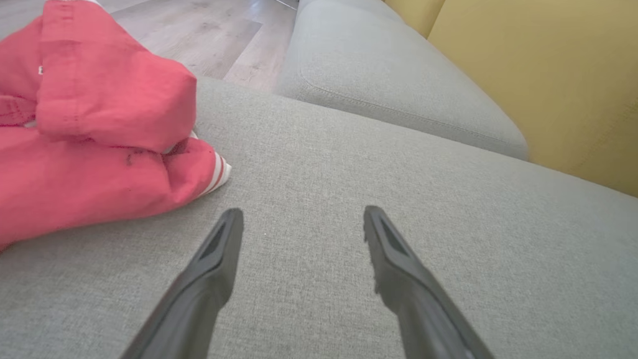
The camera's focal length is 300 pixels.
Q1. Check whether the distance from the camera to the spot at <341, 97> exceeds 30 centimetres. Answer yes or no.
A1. Yes

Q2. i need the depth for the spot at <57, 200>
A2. 14.6 centimetres

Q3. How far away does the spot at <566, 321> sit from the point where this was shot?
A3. 22.3 centimetres

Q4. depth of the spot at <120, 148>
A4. 16.9 centimetres

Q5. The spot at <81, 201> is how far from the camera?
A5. 15.0 centimetres

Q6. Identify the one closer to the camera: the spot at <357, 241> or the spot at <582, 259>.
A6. The spot at <357, 241>

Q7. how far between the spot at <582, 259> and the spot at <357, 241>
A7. 22.8 centimetres

